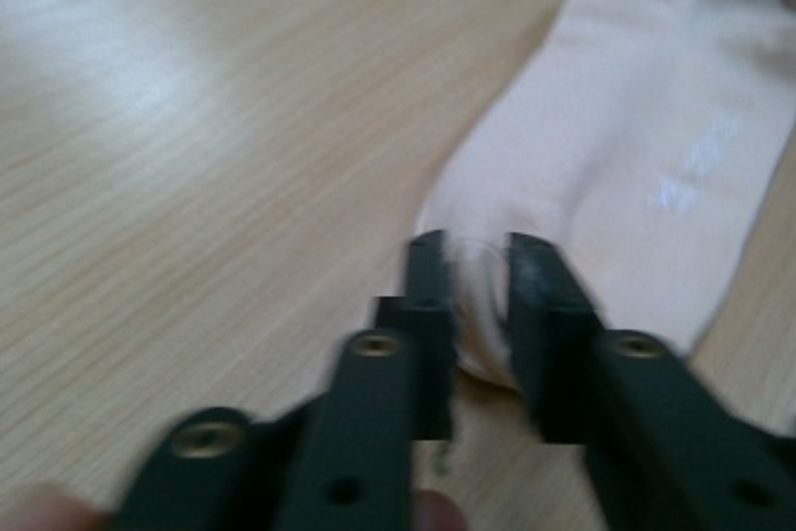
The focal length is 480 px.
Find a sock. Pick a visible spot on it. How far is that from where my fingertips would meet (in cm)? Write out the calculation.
Where the fingertips would meet: pixel (470, 297), depth ≈ 11.4 cm
Sock: pixel (615, 160), depth ≈ 14.2 cm
Forward = object depth - fingertip depth = 14.2 - 11.4 = 2.8 cm
Right of the fingertips ≈ 4.6 cm
Down from the fingertips ≈ -3.9 cm
Total distance = √(forward² + right² + down²) = √(2.8² + 4.6² + (-3.9)²) = 6.6 cm
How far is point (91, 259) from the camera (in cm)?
13.0
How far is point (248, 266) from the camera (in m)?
0.131
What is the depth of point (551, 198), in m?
0.125
